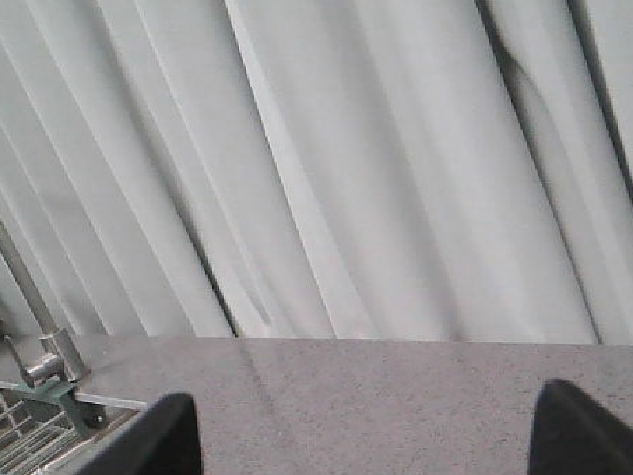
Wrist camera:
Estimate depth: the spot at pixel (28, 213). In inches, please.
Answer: 53.4in
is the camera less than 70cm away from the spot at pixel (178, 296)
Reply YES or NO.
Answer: NO
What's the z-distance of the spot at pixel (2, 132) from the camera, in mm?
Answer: 1291mm
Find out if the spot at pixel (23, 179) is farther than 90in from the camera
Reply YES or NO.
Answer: NO
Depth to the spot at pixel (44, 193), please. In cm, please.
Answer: 127.5cm
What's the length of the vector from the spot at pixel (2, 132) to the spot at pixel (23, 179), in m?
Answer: 0.090m
